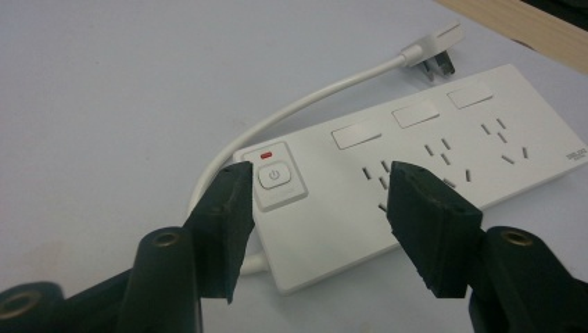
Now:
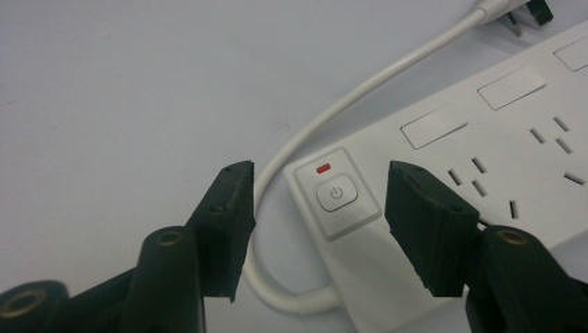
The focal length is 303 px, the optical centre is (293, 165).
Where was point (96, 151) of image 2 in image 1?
[62, 123]
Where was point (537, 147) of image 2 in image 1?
[427, 158]
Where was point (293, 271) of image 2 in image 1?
hidden
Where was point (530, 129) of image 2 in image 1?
[424, 145]
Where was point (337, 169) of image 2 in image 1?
[277, 157]
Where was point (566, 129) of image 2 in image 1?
[449, 148]
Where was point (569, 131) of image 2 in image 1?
[450, 149]
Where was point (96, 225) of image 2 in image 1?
[51, 187]
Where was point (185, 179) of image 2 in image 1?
[145, 156]
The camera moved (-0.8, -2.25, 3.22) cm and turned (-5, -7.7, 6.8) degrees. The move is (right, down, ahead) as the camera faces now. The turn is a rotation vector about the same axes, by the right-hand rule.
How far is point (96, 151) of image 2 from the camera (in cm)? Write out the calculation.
Same point in image 1: (62, 123)
Lens distortion: small
Without the rotation = (62, 123) rotated by (5, 7.7, -6.8) degrees = (114, 124)
Disparity in y = 124 - 151 = -27 px
Pixels from centre = 124 - 165 = -41 px
Depth = (focal length * move down - pixels from centre * move ahead) / disparity = (303 * (-2.25) - (-41) * 3.22) / (-27) = (-681.75 - (-132.02)) / (-27) = -549.73 / (-27) = 20.4 cm
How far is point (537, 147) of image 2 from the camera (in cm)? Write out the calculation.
Same point in image 1: (427, 158)
Lens distortion: small
Without the rotation = (427, 158) rotated by (5, 7.7, -6.8) degrees = (477, 110)
Disparity in x = 477 - 537 = -60 px
Pixels from centre = 477 - 293 = 184 px
Depth = (focal length * move right - pixels from centre * move ahead) / disparity = (303 * (-0.8) - 184 * 3.22) / (-60) = (-242.4 - 592.48) / (-60) = -834.88 / (-60) = 13.9 cm
